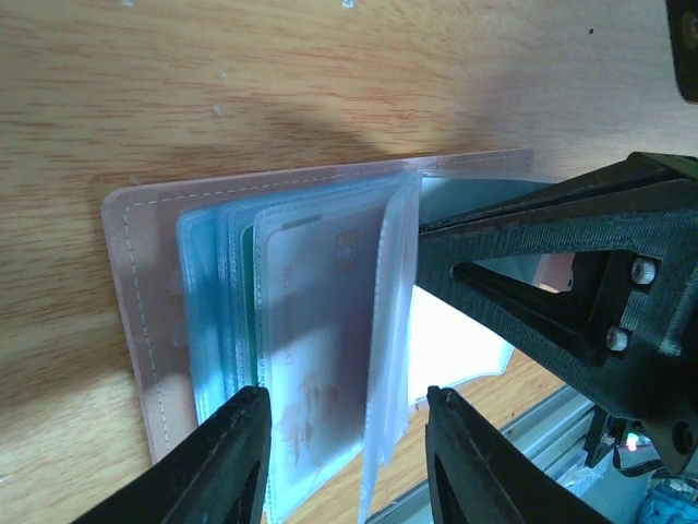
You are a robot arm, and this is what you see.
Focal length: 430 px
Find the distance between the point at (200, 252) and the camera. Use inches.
The camera sees the point at (200, 252) at a depth of 3.6 inches.
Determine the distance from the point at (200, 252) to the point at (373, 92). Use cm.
Going straight from the point at (200, 252) to the point at (373, 92) covers 6.6 centimetres.
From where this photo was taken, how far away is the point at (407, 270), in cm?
The point at (407, 270) appears at a camera distance of 11.9 centimetres.
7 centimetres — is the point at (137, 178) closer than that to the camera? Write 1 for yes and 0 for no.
0
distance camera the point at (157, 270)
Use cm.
The camera sees the point at (157, 270) at a depth of 9.6 centimetres.
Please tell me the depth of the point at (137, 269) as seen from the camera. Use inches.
The point at (137, 269) lies at roughly 3.7 inches from the camera.
